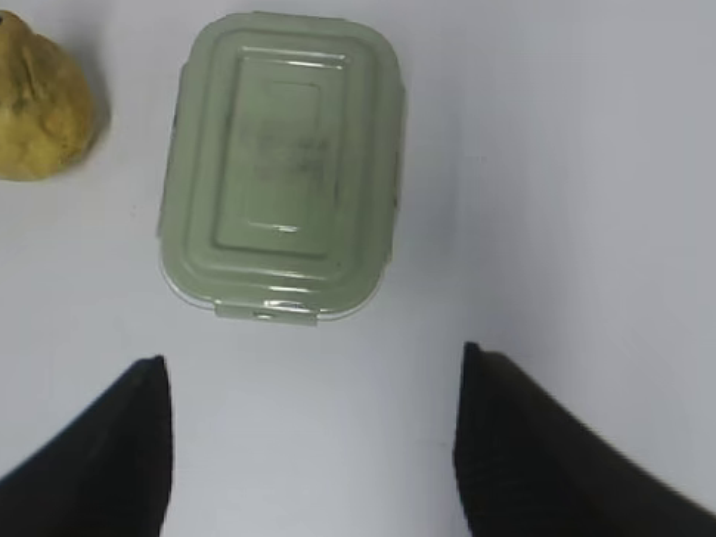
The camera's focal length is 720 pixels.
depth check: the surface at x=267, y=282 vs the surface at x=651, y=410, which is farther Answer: The surface at x=651, y=410
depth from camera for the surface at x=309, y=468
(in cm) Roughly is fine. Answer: 36 cm
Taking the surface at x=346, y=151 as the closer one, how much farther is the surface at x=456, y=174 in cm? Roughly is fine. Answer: 6 cm
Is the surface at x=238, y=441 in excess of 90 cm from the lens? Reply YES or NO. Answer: NO
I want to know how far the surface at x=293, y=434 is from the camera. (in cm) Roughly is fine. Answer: 36 cm
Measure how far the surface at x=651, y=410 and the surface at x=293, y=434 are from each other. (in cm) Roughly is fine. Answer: 18 cm
